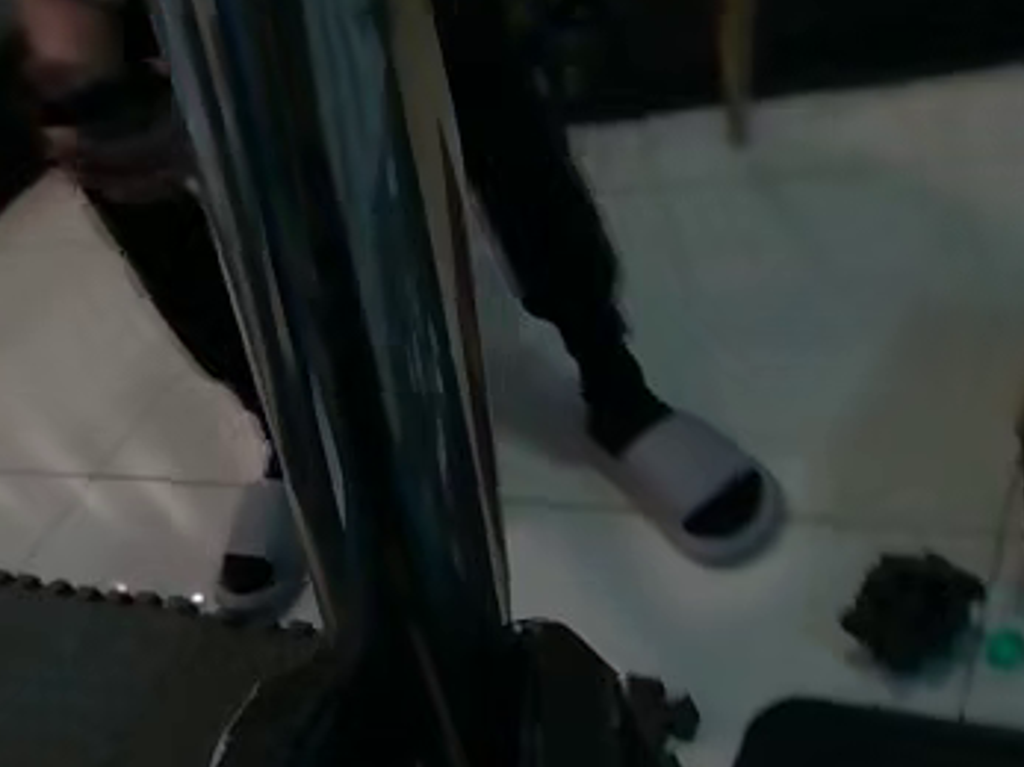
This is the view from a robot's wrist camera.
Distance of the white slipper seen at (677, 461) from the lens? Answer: Roughly 38.2 in from the viewpoint.
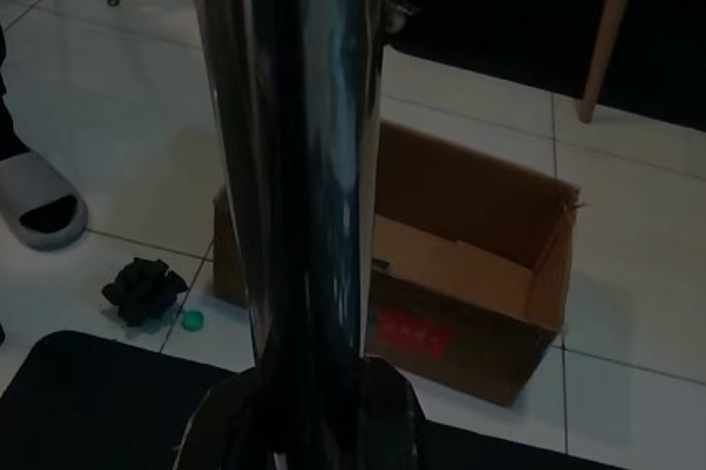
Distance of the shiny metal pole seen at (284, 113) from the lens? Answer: Roughly 2.7 in from the viewpoint.
